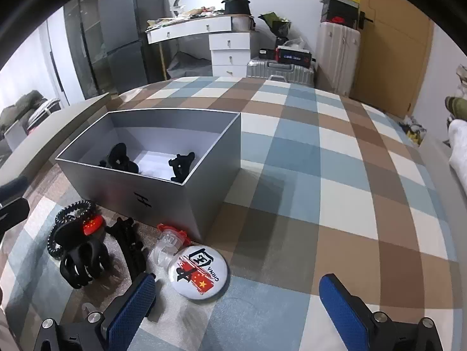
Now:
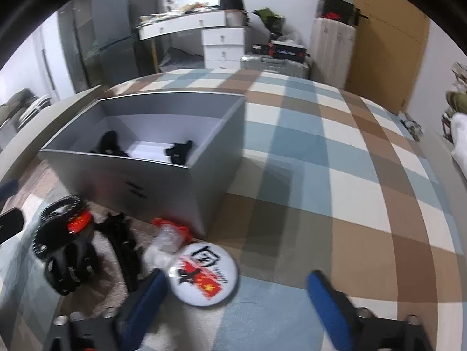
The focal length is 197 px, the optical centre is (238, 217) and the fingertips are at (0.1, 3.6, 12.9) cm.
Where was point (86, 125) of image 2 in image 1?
[97, 135]
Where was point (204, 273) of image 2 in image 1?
[199, 272]
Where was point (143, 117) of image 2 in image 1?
[150, 129]
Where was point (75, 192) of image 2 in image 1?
[88, 197]
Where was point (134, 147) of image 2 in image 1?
[141, 156]
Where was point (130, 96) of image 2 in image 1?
[137, 110]
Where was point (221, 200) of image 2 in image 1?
[217, 208]
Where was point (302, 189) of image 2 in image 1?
[292, 198]
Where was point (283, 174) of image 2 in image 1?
[276, 184]
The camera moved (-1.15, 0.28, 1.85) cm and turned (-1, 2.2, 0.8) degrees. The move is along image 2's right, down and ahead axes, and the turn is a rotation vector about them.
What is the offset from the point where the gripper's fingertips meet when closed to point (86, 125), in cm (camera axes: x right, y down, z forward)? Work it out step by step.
Same point in image 1: (97, 135)
Lens distortion: too large to triangulate
Depth ≈ 16.1 cm
Right of the camera ≈ -18.1 cm
Down from the camera ≈ -10.9 cm
From the fingertips = (right, down, depth) - fingertips = (-18.1, -10.9, 16.1) - (0.1, 3.6, 12.9) = (-18.2, -14.5, 3.2) cm
Is that point where the fingertips would close? no
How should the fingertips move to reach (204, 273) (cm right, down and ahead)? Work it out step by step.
Same point in image 1: (199, 272)
Lens distortion: small
With the camera's turn undone = (199, 272) rotated by (1, -2.2, -0.8) degrees = (192, 269)
Disparity in x = 192 - 204 = -12 px
Pixels from centre = 192 - 238 = -46 px
Depth = (focal length · move right - pixels from centre · move ahead) / disparity = (197 · (-1.15) - (-46) · 1.85) / (-12) = (-226.55 - (-85.1)) / (-12) = -141.45 / (-12) = 11.8 cm
Right of the camera ≈ -2.1 cm
Down from the camera ≈ 3.5 cm
From the fingertips = (right, down, depth) - fingertips = (-2.1, 3.5, 11.8) - (0.1, 3.6, 12.9) = (-2.2, -0.1, -1.1) cm
Is that point where the fingertips would close? maybe
